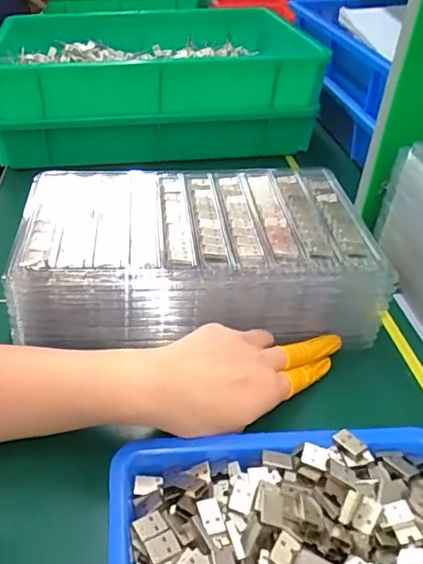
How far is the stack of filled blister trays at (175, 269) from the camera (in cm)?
45.6
